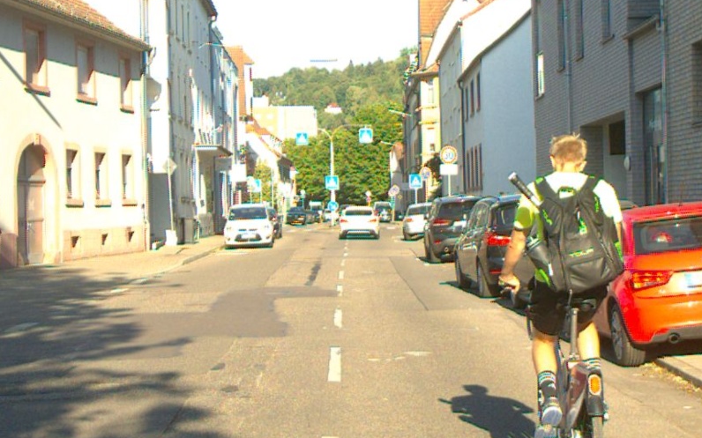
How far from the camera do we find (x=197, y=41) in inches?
2605

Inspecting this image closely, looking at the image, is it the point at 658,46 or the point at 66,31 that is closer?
the point at 658,46

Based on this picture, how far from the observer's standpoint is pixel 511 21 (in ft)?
226

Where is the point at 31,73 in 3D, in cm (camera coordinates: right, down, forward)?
(-880, -382, 3868)

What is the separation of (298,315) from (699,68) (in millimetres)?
7952

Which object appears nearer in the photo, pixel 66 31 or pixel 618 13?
pixel 618 13

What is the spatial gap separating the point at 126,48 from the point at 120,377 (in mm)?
34692

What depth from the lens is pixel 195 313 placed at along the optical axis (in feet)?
68.7

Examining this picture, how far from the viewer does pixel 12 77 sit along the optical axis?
36934mm

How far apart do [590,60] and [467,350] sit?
18.8 meters

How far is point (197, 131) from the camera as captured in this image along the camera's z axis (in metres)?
66.3

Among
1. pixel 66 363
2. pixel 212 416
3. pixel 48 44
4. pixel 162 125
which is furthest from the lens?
pixel 162 125

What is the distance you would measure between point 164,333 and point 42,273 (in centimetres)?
1720

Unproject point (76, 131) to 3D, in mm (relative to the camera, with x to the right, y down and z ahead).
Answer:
(-8119, -2467, 41667)

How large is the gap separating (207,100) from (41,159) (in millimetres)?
33253

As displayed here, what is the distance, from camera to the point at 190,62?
6455cm

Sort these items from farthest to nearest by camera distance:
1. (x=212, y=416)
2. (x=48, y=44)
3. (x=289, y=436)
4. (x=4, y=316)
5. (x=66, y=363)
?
(x=48, y=44) > (x=4, y=316) > (x=66, y=363) > (x=212, y=416) > (x=289, y=436)

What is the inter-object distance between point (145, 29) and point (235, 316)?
105 ft

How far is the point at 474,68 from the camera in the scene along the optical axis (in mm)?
62009

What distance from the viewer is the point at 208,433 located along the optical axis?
9.64 m

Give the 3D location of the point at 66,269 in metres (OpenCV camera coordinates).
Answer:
(-7.26, 1.23, 36.03)

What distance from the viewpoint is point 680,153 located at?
2450 centimetres

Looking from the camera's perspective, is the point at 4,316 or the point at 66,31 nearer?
the point at 4,316
